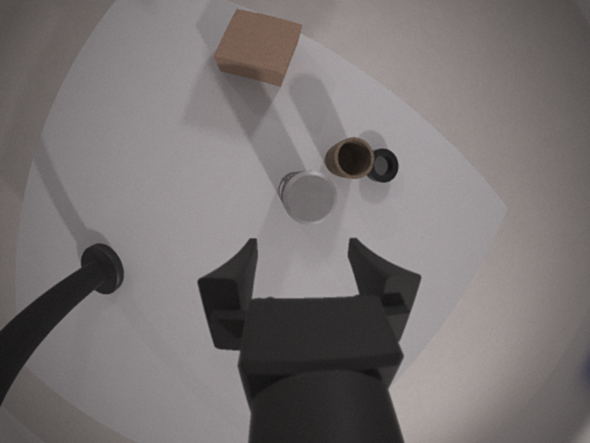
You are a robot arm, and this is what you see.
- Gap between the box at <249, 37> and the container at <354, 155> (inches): 5
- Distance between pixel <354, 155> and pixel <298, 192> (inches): 6
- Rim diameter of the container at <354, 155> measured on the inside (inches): 2
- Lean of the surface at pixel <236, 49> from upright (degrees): 90
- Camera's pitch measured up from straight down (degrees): 12
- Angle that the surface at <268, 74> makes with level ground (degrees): 89
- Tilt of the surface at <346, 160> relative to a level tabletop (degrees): 0
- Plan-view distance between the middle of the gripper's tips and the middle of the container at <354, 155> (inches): 4
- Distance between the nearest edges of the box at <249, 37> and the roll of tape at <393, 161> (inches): 6
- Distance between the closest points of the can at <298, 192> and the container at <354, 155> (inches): 1
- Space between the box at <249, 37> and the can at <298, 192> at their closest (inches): 5
